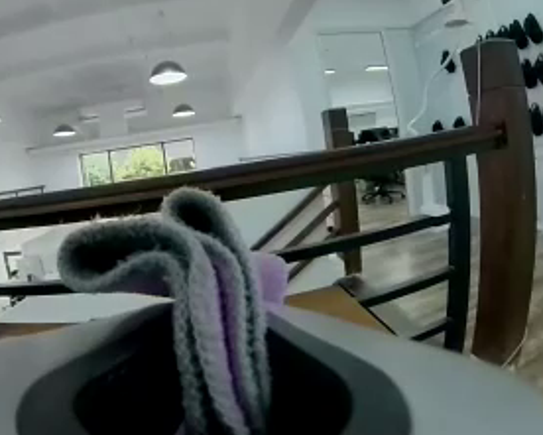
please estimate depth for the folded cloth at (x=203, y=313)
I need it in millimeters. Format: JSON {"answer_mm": 81}
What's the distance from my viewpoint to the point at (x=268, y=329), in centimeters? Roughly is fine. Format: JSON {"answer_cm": 9}
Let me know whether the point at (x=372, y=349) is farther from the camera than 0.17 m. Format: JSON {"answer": false}
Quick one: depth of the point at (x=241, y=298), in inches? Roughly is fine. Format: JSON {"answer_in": 3}
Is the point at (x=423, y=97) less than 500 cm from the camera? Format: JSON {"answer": true}
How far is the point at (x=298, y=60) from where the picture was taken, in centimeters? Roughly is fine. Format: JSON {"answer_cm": 334}
